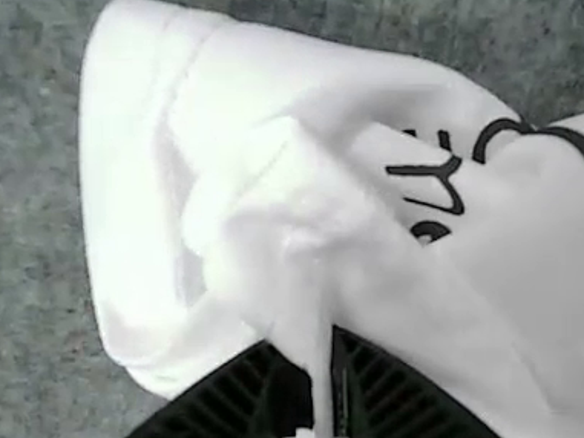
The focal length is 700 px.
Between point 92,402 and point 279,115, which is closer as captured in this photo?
point 279,115

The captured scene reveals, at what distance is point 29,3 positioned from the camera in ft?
0.409

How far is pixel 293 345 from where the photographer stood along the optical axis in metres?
0.125

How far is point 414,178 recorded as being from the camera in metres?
0.120

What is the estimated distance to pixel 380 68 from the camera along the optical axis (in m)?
0.114

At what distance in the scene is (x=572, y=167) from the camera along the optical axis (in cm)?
11.6

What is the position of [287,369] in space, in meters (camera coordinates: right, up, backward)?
(-0.001, -0.026, -0.119)

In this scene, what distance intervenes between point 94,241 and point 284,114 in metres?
0.043

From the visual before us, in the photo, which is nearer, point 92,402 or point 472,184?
point 472,184

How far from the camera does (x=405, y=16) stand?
0.394 ft

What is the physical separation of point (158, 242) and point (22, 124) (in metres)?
0.033

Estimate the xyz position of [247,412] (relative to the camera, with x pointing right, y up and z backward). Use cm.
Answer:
(-0.7, -3.0, -10.7)

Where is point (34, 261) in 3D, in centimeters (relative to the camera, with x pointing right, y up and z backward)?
(-4.9, -0.8, -13.8)

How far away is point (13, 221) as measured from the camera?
0.136 metres

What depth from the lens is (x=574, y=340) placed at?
12.8 centimetres

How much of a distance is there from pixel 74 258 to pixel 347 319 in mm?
53

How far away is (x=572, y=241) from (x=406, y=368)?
0.123ft

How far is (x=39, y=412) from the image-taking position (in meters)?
0.147
